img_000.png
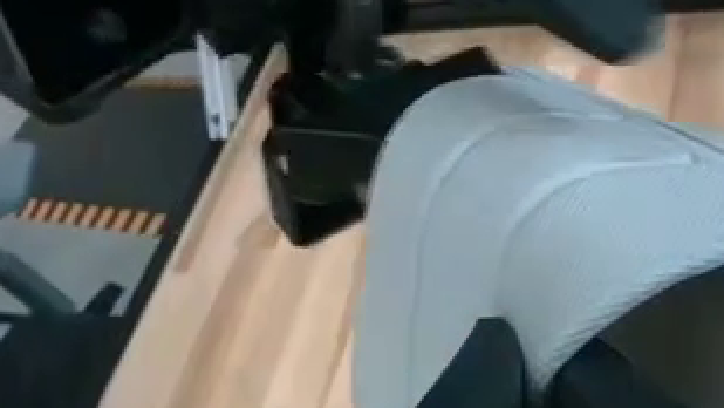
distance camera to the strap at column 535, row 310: 93 millimetres
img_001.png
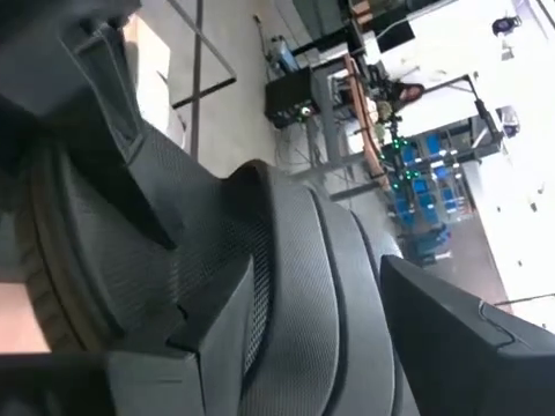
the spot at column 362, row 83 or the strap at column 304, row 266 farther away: The spot at column 362, row 83
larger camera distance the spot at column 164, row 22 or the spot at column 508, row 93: The spot at column 508, row 93
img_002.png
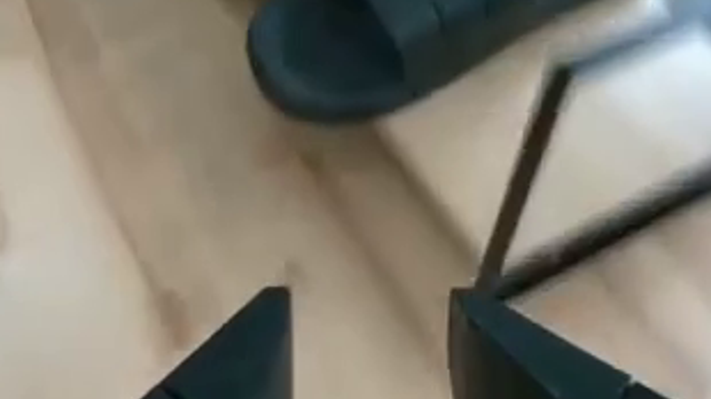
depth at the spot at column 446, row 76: 387 millimetres
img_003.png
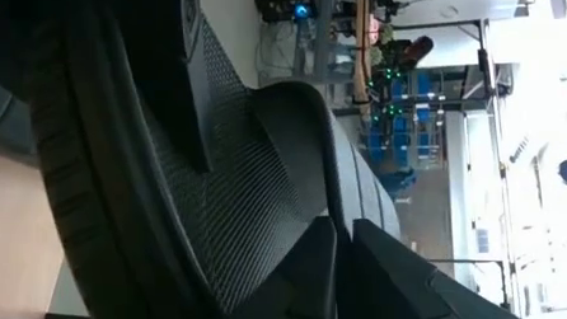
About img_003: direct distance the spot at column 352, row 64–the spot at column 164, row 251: 3460 millimetres
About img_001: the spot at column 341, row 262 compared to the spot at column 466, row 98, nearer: The spot at column 341, row 262
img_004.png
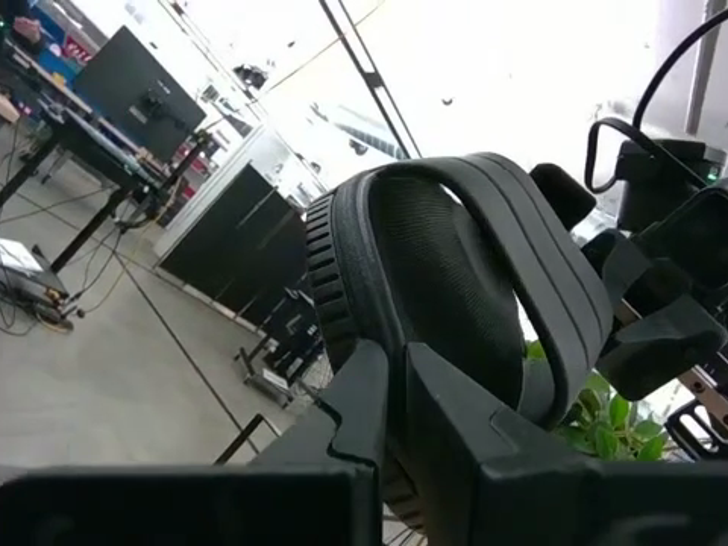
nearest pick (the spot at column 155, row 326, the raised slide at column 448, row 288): The raised slide at column 448, row 288
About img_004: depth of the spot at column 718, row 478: 36 millimetres
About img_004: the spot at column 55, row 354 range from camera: 2492 millimetres
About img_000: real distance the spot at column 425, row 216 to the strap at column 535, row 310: 38 millimetres
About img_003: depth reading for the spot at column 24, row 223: 361 millimetres
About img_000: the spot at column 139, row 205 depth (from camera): 2156 millimetres
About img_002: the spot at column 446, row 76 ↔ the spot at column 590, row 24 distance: 114 millimetres
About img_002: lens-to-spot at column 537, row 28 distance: 423 millimetres
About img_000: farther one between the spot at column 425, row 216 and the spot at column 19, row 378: The spot at column 19, row 378
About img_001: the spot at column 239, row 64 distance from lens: 3423 millimetres
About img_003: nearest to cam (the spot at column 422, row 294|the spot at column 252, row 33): The spot at column 422, row 294
